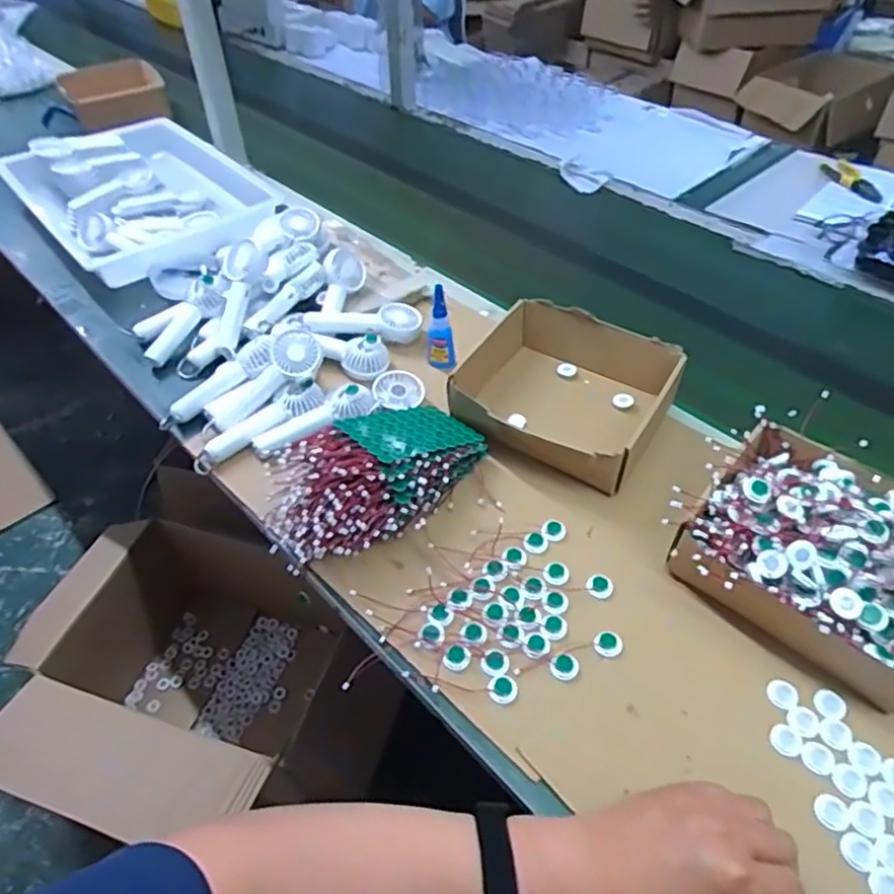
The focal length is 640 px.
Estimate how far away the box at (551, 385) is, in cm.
71.9
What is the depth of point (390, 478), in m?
0.59
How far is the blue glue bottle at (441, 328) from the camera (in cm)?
77.7
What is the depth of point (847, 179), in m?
1.13
